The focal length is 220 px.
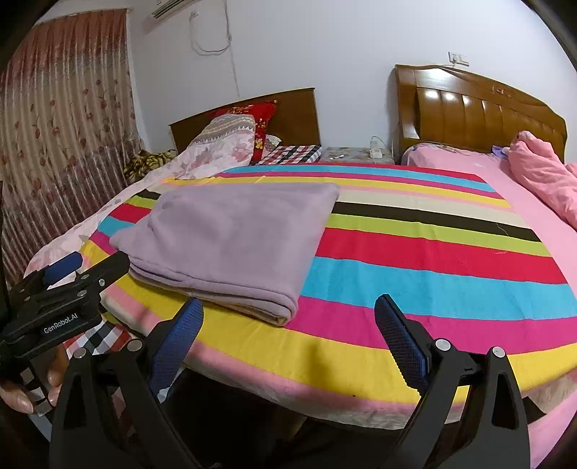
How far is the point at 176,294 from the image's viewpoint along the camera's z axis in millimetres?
245

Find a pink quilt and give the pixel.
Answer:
(541,173)

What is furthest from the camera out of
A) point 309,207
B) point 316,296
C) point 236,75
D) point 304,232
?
point 236,75

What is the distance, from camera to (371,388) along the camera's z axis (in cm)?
13.2

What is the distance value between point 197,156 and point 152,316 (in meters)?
1.463

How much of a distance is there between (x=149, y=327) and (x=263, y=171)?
50.3 centimetres

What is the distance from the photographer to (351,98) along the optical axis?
1336 mm

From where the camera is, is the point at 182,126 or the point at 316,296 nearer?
the point at 316,296

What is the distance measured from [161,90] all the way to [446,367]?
8.689ft

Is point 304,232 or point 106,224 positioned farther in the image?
point 106,224

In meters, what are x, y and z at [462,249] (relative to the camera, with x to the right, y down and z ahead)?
(0.233, 0.013, 0.232)

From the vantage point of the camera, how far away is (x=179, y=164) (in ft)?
4.775

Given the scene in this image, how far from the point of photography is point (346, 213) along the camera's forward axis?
347mm

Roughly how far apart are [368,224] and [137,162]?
7.265 feet

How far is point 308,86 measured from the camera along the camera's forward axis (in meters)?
1.371

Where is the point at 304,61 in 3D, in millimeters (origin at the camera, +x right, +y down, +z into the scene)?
(124, -1310, 1256)

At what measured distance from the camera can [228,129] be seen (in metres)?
1.339

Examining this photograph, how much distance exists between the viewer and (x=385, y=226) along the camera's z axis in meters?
0.302
